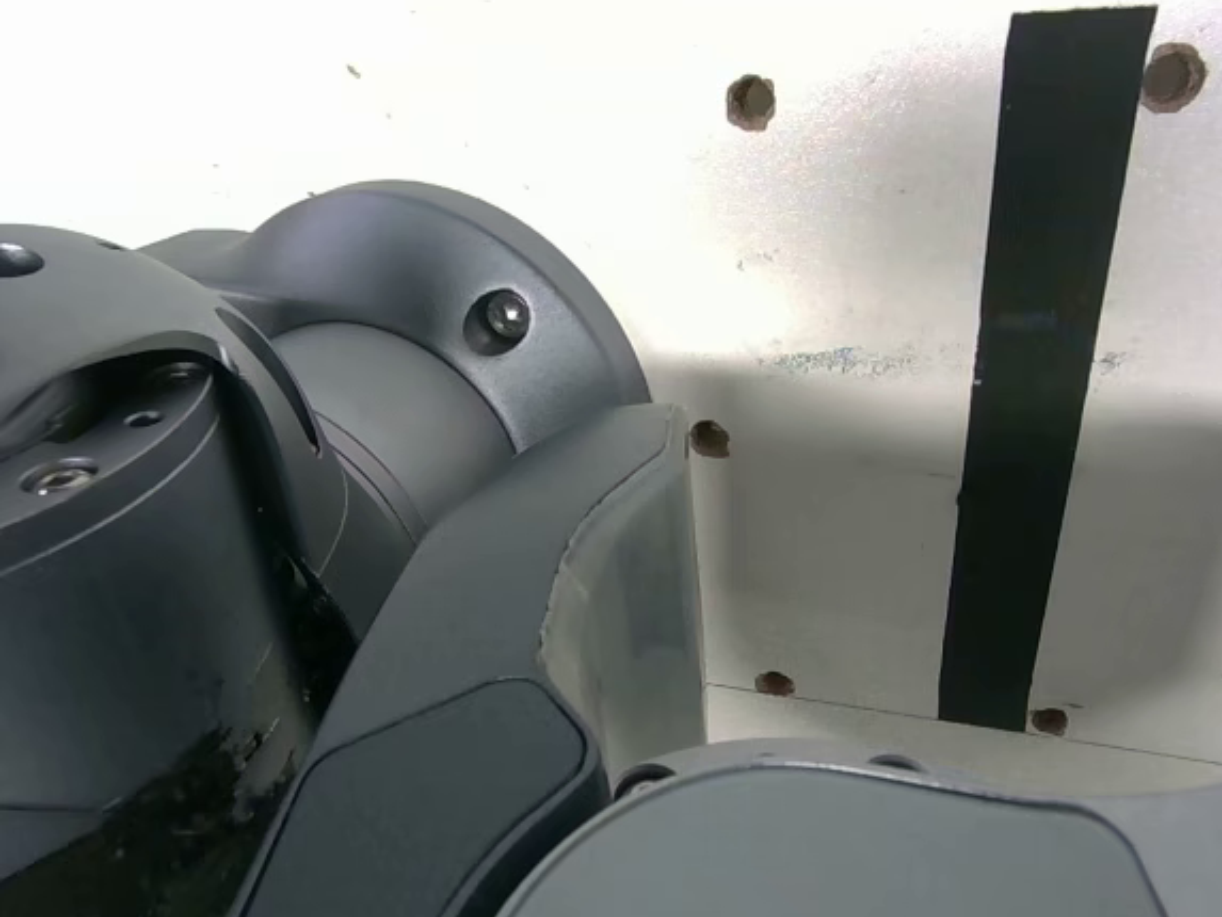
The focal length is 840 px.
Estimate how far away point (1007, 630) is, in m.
0.18
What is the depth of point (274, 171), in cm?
17.5
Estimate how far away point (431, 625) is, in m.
0.08
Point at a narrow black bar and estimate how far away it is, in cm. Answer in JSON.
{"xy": [1043, 359], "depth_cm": 15.1}
